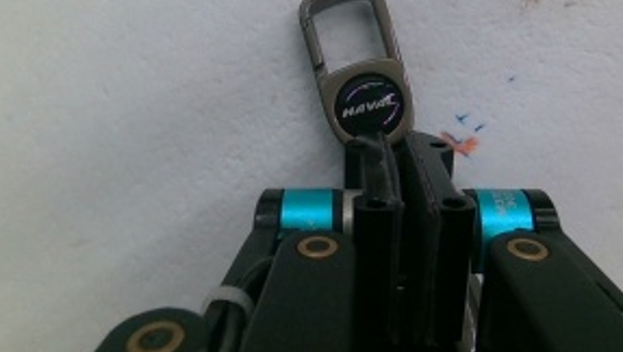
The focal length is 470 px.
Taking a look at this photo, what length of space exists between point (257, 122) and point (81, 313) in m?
0.061

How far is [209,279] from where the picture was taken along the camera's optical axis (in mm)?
115

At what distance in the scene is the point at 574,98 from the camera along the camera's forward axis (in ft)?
0.368

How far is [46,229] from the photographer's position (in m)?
0.119

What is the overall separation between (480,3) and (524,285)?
3.19 inches

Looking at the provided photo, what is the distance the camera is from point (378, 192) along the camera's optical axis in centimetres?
8.1

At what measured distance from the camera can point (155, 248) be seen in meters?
0.116

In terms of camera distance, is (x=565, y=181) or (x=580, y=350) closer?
(x=580, y=350)

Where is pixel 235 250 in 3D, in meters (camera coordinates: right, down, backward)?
(-0.018, 0.018, -0.115)

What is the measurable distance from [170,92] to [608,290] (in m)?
0.102

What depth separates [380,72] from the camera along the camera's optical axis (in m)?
0.088

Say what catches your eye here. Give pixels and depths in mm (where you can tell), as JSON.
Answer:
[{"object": "mat", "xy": [53, 107], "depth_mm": 122}, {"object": "key clip", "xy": [357, 61]}]

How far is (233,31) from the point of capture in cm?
12.0

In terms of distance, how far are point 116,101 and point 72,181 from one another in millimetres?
22

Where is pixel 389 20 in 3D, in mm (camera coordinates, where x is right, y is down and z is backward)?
(20, -39, -115)

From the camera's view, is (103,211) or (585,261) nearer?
(585,261)

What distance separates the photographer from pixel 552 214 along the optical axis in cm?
8.0

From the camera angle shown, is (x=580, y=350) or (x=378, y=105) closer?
(x=580, y=350)
